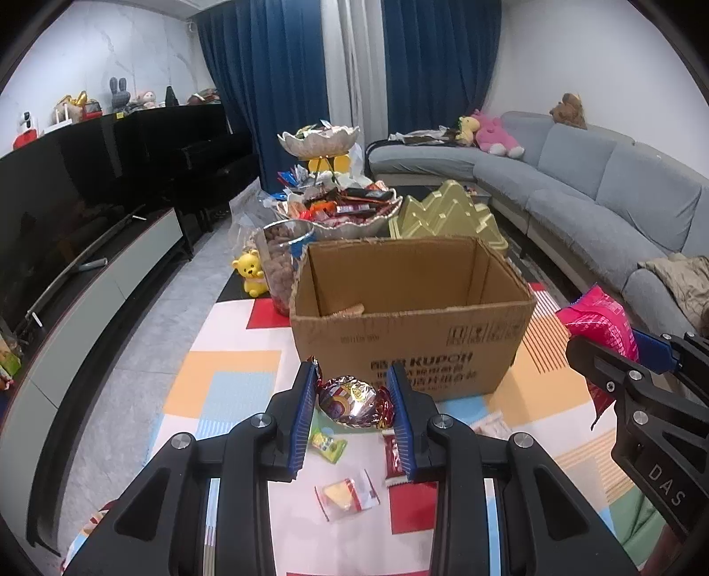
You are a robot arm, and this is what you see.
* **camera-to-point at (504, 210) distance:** 138.8 cm
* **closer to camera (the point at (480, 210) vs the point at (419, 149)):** The point at (480, 210)
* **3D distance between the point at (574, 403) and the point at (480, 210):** 34.7 cm
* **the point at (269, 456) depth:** 6.7 cm
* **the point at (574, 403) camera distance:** 26.5 cm
